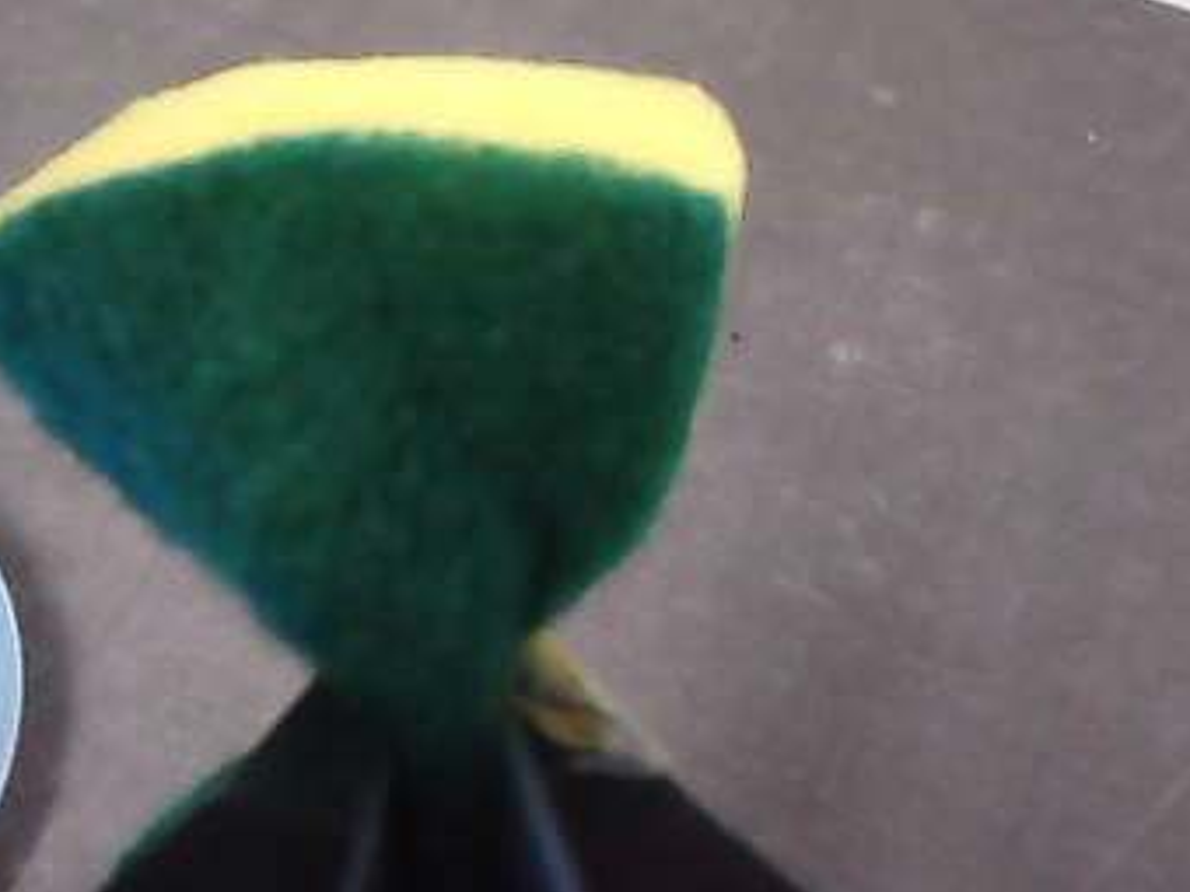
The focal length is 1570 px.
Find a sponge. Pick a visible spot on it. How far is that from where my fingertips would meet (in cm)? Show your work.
Where the fingertips would meet: pixel (442, 660), depth ≈ 13.4 cm
Sponge: pixel (372, 316), depth ≈ 10.2 cm
Forward = object depth - fingertip depth = 10.2 - 13.4 = -3.2 cm
Right of the fingertips ≈ -0.5 cm
Down from the fingertips ≈ -2.8 cm
Distance = √(forward² + right² + down²) = √((-3.2)² + (-0.5)² + (-2.8)²) = 4.3 cm
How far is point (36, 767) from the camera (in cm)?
43.7
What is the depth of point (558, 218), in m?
0.101
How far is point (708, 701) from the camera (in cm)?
47.6
